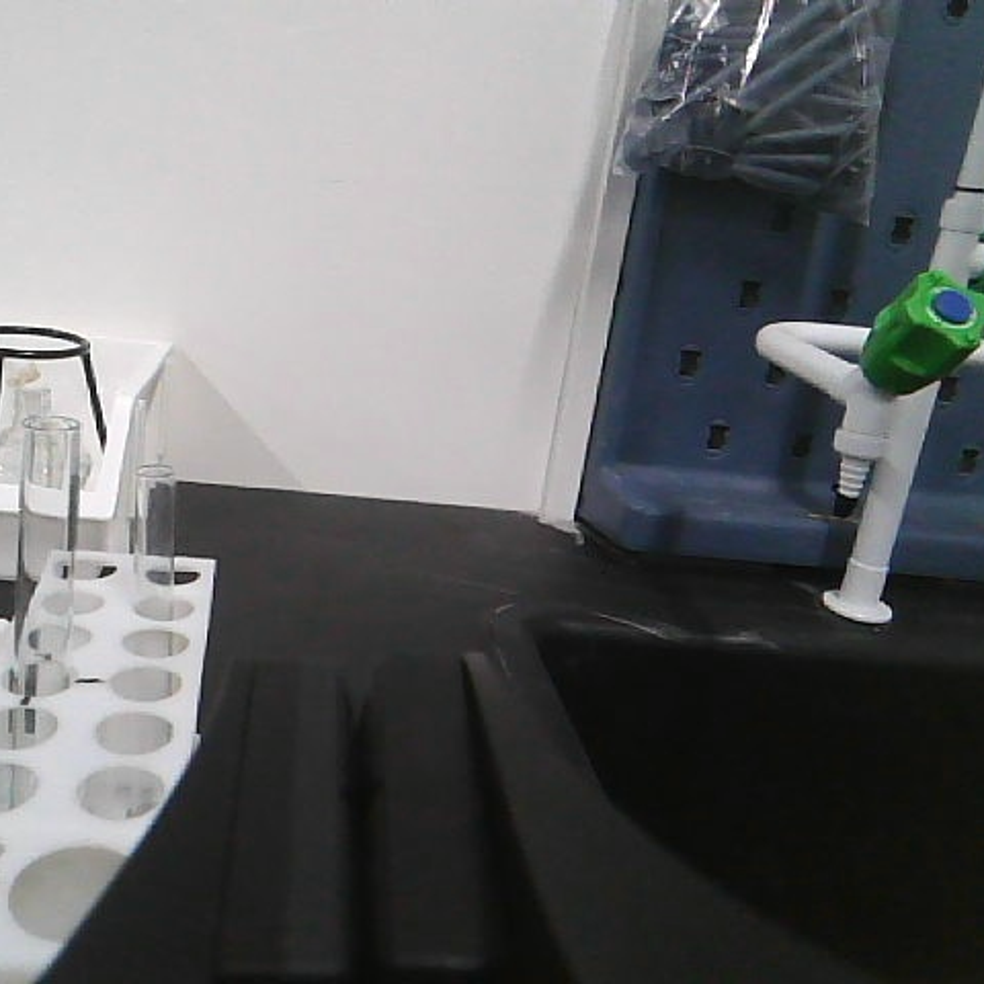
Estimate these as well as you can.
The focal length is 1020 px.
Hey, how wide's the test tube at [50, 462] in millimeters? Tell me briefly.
It measures about 17 millimeters.
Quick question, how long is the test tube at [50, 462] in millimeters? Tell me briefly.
It's about 88 millimeters long.
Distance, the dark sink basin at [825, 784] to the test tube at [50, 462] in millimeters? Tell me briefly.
Around 582 millimeters, point to point.
